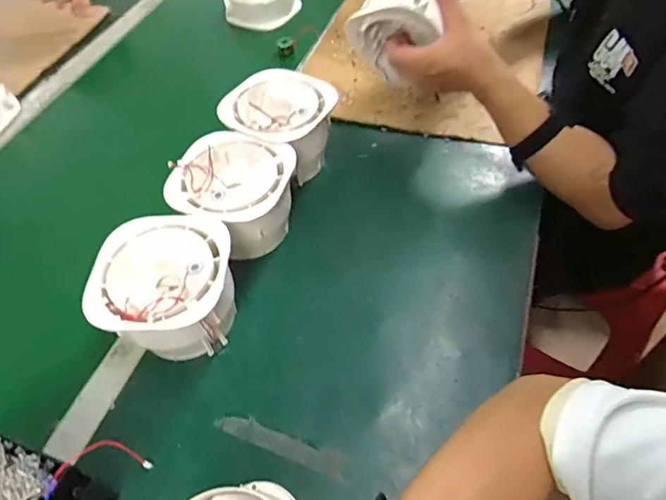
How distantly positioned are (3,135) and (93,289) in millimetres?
516

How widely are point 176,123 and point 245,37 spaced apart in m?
0.244

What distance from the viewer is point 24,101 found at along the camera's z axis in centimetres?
85.2

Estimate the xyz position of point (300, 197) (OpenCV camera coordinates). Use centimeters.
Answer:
(-4.6, -7.4, 68.0)

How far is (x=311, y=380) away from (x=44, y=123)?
0.911 metres

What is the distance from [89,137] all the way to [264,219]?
2.269ft

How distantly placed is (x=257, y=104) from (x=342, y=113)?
0.172m

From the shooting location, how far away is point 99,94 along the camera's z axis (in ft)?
3.555

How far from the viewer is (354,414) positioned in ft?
1.588

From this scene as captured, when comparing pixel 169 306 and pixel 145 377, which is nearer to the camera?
pixel 169 306

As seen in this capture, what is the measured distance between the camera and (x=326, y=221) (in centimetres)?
64.9

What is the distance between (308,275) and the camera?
0.601 metres

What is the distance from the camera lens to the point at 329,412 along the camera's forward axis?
0.488 meters

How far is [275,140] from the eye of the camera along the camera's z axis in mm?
606

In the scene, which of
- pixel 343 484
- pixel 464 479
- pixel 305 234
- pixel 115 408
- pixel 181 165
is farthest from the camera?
pixel 305 234

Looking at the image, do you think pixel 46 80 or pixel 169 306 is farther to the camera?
pixel 46 80

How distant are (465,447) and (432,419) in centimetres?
15.7

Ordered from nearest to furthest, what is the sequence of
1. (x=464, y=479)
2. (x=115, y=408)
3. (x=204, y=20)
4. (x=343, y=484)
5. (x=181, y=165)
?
1. (x=464, y=479)
2. (x=343, y=484)
3. (x=115, y=408)
4. (x=181, y=165)
5. (x=204, y=20)

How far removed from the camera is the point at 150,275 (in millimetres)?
512

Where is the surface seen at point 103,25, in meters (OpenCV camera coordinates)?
(-0.475, -0.463, 1.002)

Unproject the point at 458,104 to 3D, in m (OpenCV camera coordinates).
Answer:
(0.196, -0.228, 0.758)

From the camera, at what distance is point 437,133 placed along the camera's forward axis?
0.732 metres
